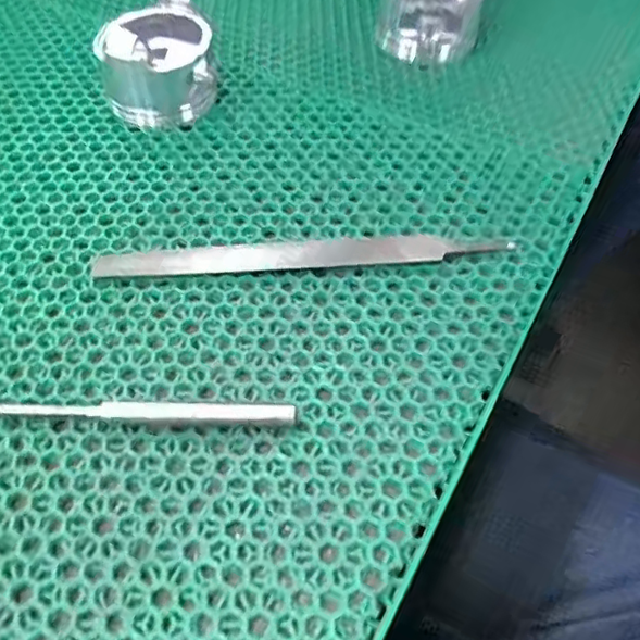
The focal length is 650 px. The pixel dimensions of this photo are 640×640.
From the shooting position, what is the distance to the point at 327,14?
1.801ft

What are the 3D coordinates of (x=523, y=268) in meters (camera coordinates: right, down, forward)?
(0.116, -0.028, 0.385)

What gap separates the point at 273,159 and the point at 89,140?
128 mm

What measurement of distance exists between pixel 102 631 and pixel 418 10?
451mm

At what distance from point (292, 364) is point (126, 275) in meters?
0.113

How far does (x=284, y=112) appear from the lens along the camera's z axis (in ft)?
1.542

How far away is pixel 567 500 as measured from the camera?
494 mm

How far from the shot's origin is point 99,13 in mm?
544

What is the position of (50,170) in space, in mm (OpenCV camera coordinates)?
(-178, -99, 428)

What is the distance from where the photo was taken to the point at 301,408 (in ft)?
1.067

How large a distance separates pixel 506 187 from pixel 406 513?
0.234 meters

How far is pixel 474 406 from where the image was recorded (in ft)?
1.081

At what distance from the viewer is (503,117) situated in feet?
1.555

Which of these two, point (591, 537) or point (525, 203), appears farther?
point (591, 537)

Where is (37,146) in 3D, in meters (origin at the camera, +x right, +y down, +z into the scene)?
(-0.193, -0.118, 0.443)

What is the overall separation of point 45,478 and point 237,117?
28.5cm

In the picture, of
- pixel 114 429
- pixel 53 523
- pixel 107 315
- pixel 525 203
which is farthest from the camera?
pixel 525 203

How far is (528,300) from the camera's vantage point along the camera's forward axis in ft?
1.225

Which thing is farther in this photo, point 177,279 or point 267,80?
point 267,80

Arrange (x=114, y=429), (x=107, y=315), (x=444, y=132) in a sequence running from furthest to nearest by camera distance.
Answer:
(x=444, y=132)
(x=107, y=315)
(x=114, y=429)

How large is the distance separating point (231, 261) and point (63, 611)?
0.204 meters

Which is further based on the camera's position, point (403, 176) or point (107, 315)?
point (403, 176)

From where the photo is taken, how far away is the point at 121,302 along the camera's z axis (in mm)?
360
